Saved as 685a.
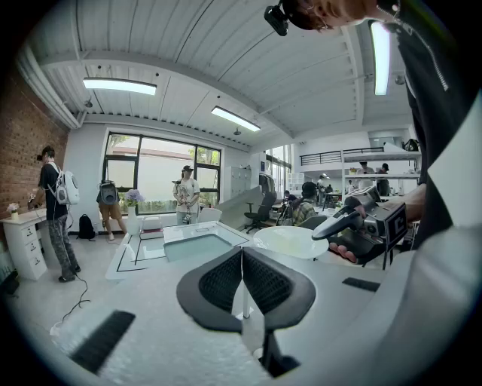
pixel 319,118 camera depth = 7.1 ft
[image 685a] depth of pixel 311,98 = 5.4 ft
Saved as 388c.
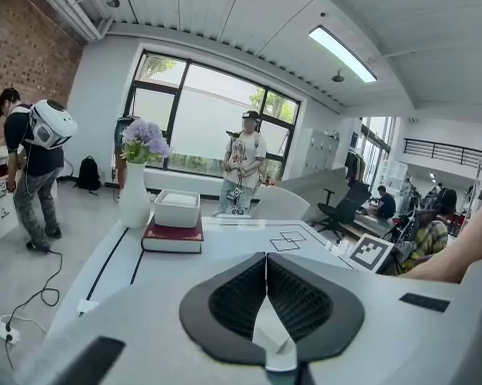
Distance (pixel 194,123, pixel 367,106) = 12.5 ft
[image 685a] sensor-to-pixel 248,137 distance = 12.1 ft
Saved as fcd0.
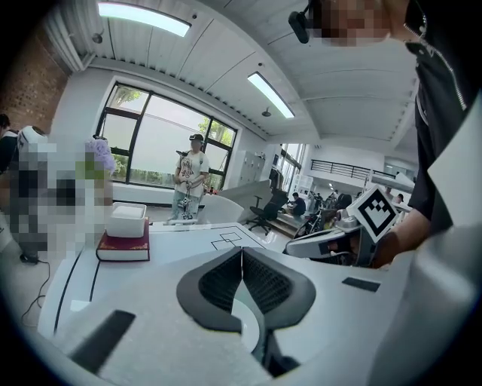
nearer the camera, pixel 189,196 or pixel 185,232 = Pixel 185,232
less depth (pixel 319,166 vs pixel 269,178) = Pixel 269,178
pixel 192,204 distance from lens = 5.3 ft
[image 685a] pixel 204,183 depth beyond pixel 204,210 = 7.0 ft
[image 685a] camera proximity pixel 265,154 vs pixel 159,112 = Pixel 159,112
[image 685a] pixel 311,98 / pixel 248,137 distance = 7.7 ft
